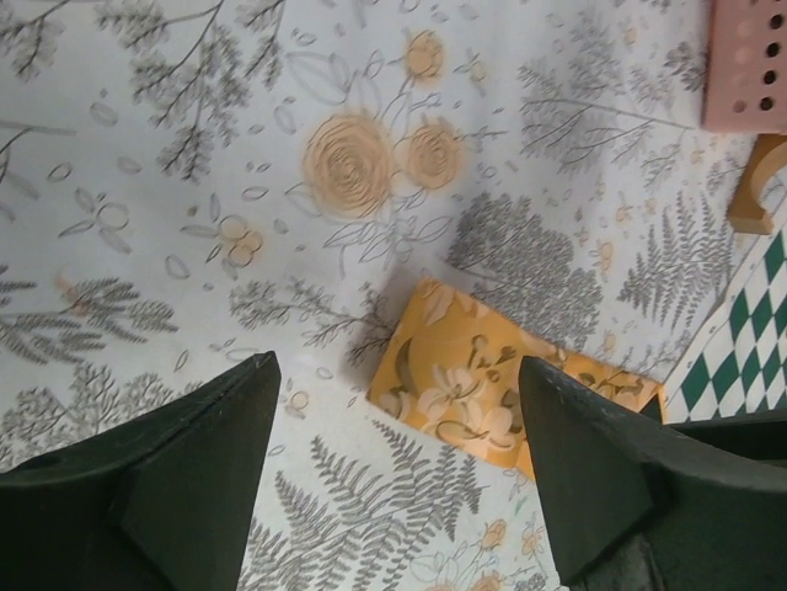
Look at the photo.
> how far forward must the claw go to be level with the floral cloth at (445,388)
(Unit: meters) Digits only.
0.020
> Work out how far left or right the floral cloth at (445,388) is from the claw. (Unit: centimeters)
1.8 right
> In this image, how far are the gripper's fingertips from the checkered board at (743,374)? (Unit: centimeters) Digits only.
44.7
